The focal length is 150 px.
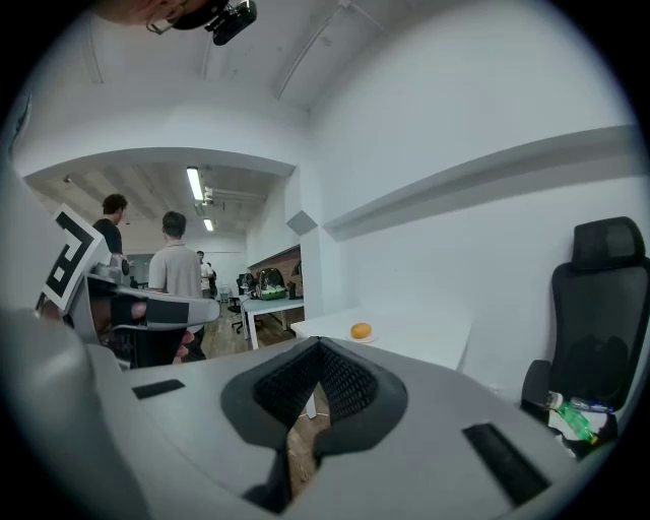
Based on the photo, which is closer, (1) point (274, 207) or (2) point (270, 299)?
(2) point (270, 299)

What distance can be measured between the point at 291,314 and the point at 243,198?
2.726 m

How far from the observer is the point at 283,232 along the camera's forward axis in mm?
2267

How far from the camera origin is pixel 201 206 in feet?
10.205

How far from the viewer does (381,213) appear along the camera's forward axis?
3.335 feet

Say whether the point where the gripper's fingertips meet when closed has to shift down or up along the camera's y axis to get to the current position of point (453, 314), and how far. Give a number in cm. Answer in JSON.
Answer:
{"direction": "down", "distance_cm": 23.1}

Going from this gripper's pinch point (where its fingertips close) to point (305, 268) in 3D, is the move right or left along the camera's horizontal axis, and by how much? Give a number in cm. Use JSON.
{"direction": "left", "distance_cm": 19.7}

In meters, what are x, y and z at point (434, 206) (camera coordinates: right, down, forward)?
(0.605, -0.298, 0.720)

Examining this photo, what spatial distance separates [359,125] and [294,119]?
1.011m

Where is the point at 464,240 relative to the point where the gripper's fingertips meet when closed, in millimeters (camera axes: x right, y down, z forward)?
(701, -154, 498)

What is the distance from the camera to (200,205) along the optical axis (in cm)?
302.9

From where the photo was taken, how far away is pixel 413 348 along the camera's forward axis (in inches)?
19.10

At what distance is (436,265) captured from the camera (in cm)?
73.1

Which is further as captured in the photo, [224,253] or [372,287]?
[224,253]

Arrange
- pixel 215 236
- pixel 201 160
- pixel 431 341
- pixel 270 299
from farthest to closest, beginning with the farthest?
pixel 215 236
pixel 270 299
pixel 201 160
pixel 431 341

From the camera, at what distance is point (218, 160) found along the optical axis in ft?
3.683

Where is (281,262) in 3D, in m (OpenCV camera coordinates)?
(-0.778, 0.039, 2.711)

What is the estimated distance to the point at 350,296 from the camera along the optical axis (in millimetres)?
1300

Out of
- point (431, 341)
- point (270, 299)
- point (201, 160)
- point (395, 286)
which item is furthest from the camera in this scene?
point (270, 299)

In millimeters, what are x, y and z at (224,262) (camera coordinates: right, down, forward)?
(-3552, 75, 4901)

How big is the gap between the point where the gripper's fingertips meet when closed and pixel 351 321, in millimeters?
824

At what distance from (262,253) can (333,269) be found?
2.555 m

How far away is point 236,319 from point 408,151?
4331mm

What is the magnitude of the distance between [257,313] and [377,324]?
1137mm

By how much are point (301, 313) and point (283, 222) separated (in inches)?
54.70

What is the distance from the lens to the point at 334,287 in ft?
4.505

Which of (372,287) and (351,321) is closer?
(351,321)
